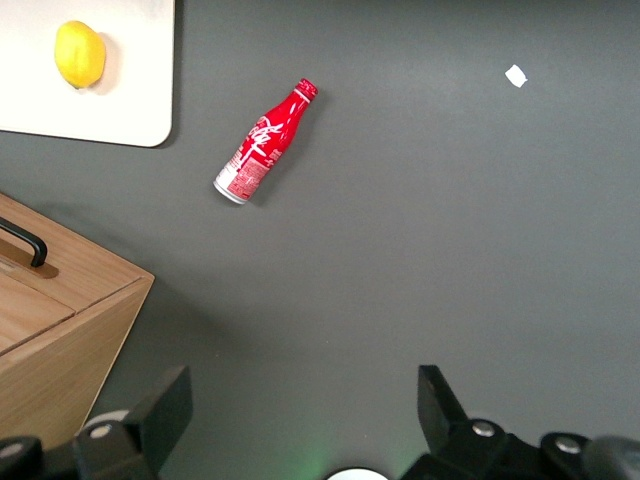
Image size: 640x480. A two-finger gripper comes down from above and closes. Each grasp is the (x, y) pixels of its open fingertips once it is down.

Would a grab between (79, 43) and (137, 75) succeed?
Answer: No

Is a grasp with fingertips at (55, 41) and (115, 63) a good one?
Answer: Yes

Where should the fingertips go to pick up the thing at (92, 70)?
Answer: [[50, 57], [115, 80]]

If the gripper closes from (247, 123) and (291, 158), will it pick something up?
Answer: Yes

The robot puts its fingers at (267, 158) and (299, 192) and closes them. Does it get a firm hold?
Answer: No

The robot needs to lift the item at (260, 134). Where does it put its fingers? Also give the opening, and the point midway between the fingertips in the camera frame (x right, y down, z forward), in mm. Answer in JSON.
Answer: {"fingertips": [[249, 124], [290, 157]], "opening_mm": 71, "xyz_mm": [-75, -137, 530]}

